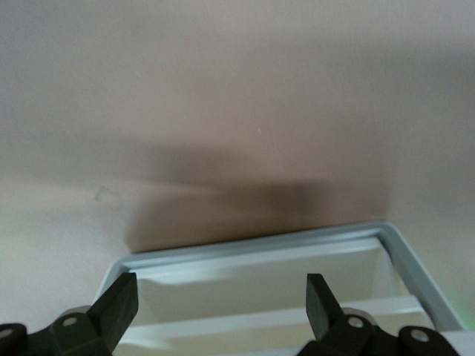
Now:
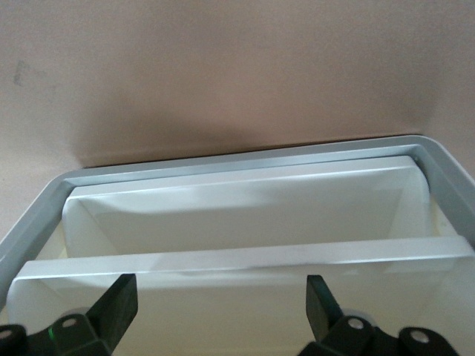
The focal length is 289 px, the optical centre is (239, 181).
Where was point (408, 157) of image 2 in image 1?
[375, 238]
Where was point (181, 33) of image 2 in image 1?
[212, 169]
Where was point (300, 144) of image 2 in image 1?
[296, 230]
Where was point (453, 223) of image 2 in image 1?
[407, 289]
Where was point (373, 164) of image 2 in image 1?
[350, 244]
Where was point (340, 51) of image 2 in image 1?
[318, 174]
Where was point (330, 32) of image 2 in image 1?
[310, 164]
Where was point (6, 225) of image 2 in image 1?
[61, 297]
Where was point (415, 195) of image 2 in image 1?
[383, 266]
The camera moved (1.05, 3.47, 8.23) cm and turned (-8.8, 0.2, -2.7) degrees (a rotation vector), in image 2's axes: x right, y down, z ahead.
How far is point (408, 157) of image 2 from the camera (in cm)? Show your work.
Same point in image 1: (375, 238)
Lens distortion: small
With the camera's turn undone = (375, 238) rotated by (8.8, -0.2, 2.7) degrees = (369, 199)
Disparity in y = 199 - 157 = 42 px
Pixels from centre = 199 - 181 = 18 px
Depth = (focal length × move down - pixels from centre × move ahead) / disparity = (289 × 3.47 - 18 × 8.23) / 42 = (1002.83 - 148.14) / 42 = 854.69 / 42 = 20.3 cm
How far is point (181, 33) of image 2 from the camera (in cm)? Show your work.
Same point in image 1: (212, 169)
Lens distortion: small
With the camera's turn undone = (212, 169) rotated by (8.8, -0.2, 2.7) degrees = (212, 123)
Disparity in y = 123 - 33 = 90 px
Pixels from centre = 123 - 181 = -58 px
Depth = (focal length × move down - pixels from centre × move ahead) / disparity = (289 × 3.47 - (-58) × 8.23) / 90 = (1002.83 - (-477.34)) / 90 = 1480.17 / 90 = 16.4 cm
